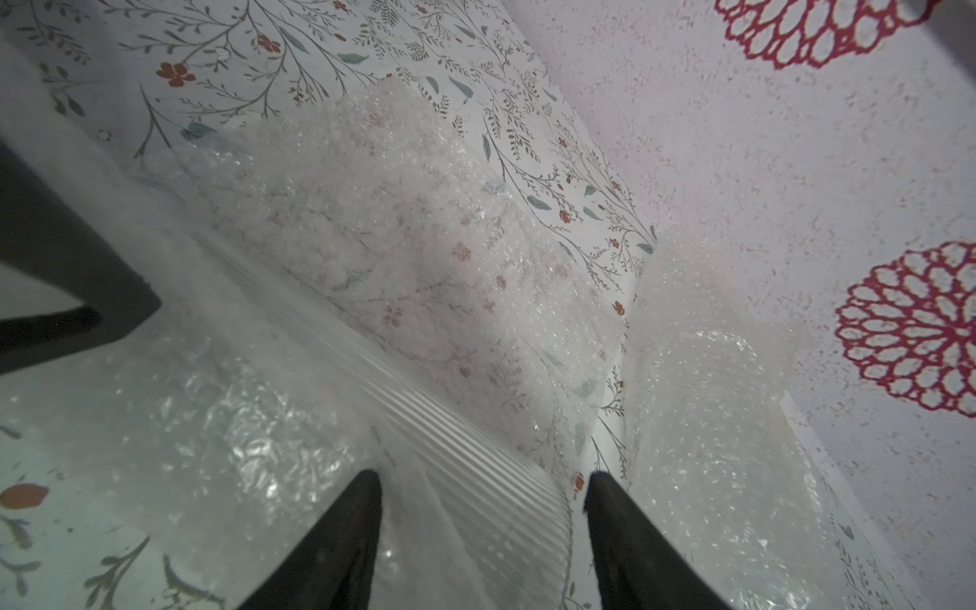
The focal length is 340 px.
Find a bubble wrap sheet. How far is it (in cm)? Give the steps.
Location: (354, 193)
Opposite edges: (261, 120), (603, 374)
Size in pixels = sqrt((603 - 261)**2 + (374 - 120)**2) = 426 px
Actual size ~ 31.8 cm
Distance from the camera = focal length * actual size / size in pixels = 340 * 31.8 / 426 = 25.4 cm
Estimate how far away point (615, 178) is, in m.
0.479
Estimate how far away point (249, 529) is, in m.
0.135
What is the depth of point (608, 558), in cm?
8.2
